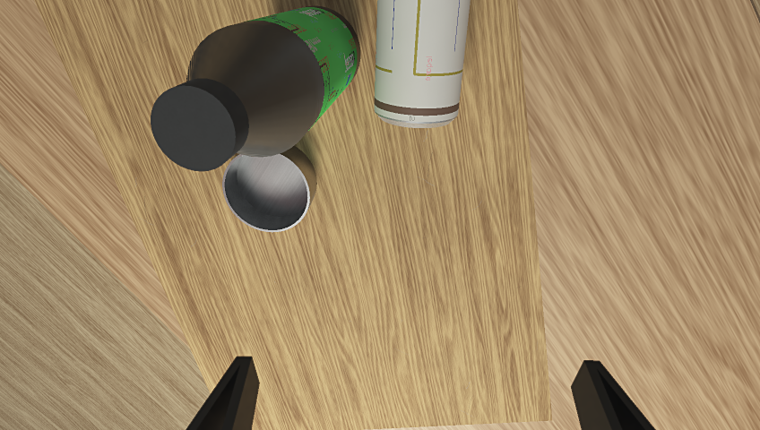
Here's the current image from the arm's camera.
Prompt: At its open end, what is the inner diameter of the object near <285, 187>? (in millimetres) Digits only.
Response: 61

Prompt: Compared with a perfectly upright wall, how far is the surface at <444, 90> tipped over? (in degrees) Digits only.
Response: 52

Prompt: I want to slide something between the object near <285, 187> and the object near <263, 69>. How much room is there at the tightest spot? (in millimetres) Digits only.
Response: 38

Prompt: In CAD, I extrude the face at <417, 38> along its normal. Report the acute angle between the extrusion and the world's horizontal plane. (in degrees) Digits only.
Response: 88

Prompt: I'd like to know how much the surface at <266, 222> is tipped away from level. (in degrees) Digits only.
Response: 89

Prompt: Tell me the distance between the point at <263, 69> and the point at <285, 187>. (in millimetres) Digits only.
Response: 188

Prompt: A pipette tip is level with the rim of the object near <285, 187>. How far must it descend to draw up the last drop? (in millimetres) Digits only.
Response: 22

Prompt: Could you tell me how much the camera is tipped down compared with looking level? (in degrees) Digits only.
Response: 63

